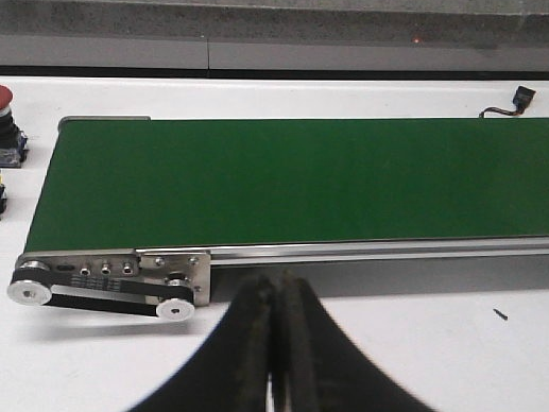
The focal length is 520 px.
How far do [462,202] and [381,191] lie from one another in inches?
2.59

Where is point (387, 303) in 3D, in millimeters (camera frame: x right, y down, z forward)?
(95, 82, 444)

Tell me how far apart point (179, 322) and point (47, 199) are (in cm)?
13.9

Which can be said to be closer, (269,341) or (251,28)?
(269,341)

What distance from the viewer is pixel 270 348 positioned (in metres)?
0.091

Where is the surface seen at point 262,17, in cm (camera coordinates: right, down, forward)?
(-1.3, -21.6, 59.7)

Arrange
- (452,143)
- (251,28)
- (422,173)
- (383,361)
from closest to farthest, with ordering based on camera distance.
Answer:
(383,361) < (422,173) < (452,143) < (251,28)

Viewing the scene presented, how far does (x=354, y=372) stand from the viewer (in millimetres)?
75

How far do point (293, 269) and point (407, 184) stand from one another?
0.399 ft

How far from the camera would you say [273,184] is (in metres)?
0.429

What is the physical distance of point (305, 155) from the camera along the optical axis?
456mm

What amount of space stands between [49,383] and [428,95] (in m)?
0.531

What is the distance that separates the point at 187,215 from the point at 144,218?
3.1 cm

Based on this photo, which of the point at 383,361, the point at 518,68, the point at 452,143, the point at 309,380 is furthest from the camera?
the point at 518,68

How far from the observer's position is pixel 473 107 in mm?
655

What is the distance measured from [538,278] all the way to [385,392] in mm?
465

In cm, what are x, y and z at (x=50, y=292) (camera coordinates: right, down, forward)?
(-15.1, 5.8, 35.6)

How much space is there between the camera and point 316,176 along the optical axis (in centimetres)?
43.9

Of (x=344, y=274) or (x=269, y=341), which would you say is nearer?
(x=269, y=341)

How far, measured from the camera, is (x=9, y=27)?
1.907ft

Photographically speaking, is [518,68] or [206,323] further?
[518,68]

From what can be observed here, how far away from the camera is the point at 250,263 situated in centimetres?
39.5

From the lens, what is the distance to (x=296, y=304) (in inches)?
3.83
